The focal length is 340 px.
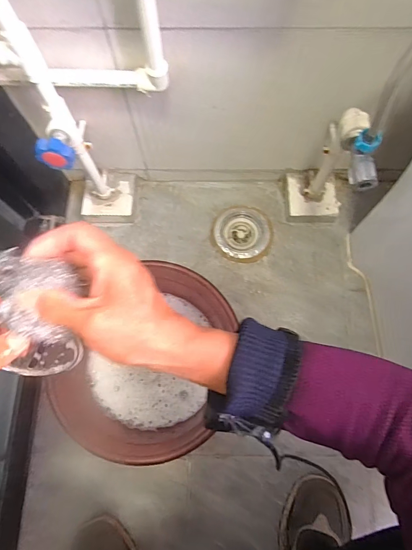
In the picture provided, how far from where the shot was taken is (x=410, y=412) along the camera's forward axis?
0.241 m

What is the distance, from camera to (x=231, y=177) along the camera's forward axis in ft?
2.499

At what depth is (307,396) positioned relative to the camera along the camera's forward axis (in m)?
0.260

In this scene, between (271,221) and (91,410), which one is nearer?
(91,410)

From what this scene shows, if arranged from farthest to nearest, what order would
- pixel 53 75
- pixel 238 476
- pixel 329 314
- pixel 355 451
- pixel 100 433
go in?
1. pixel 329 314
2. pixel 238 476
3. pixel 100 433
4. pixel 53 75
5. pixel 355 451

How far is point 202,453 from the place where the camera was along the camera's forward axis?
23.90 inches

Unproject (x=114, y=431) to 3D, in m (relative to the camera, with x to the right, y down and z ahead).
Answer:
(-0.147, 0.252, 0.541)

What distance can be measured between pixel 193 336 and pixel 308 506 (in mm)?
463

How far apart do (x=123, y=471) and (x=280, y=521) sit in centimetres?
28.4

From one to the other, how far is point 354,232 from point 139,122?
1.576 feet

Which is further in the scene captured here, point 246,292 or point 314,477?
point 246,292

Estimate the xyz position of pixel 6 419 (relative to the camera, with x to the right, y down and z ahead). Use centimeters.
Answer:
(-32.3, 23.3, 54.3)

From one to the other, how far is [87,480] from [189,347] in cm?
49.5

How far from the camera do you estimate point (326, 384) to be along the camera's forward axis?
0.256m

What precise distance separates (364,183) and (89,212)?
1.706 feet

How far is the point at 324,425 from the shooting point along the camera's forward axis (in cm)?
25.8

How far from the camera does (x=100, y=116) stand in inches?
22.98

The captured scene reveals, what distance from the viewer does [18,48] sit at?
40.1 centimetres

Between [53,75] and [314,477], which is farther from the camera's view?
[314,477]

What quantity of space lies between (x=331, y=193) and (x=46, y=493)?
79.7 cm

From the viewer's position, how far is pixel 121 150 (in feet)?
2.172

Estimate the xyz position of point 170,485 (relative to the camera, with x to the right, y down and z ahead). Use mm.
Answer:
(-61, 368, 591)

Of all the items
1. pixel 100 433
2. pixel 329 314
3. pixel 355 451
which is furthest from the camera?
pixel 329 314
